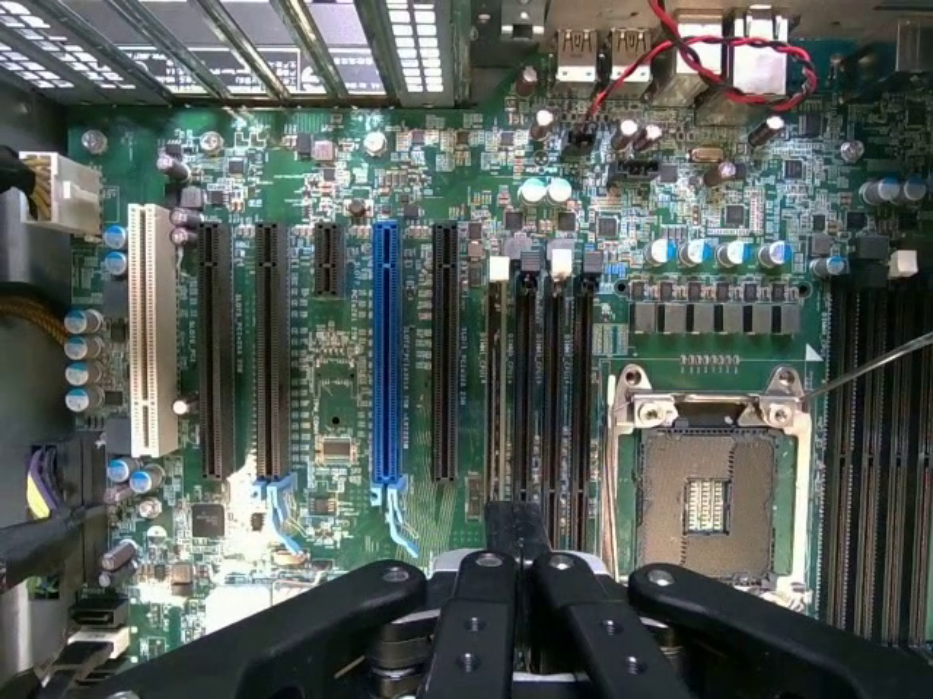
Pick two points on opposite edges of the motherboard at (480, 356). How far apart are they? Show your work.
Real size ≈ 26.4 cm
Edges: (100, 384), (828, 332)
Apparent size = √((828 − 100)² + (384 − 332)²) = 730 px
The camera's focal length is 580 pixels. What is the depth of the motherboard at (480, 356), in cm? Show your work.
Distance from the camera = focal length × real size ÷ apparent size = 580 × 26.4 ÷ 730 = 21.0 cm
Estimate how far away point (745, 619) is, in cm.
8.8
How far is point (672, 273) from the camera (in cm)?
20.5
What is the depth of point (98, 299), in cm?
20.3
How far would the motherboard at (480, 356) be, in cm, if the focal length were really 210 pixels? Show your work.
Distance from the camera = focal length × real size ÷ apparent size = 210 × 26.4 ÷ 730 = 7.6 cm
